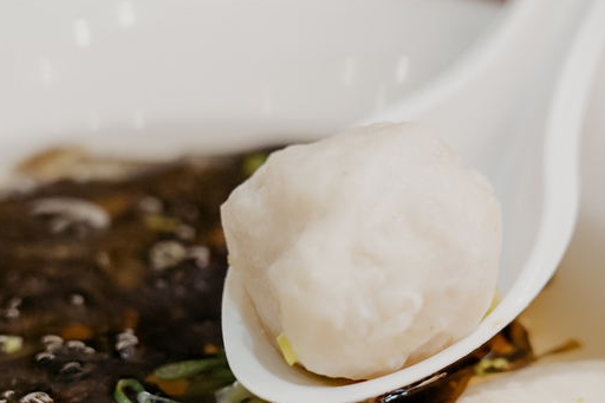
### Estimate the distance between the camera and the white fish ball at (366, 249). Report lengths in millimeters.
181

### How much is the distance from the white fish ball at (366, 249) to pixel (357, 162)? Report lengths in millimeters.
13

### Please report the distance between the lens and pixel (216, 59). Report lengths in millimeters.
255

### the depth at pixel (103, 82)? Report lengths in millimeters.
253

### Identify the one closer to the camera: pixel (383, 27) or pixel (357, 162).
pixel (357, 162)

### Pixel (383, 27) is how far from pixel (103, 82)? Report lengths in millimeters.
53

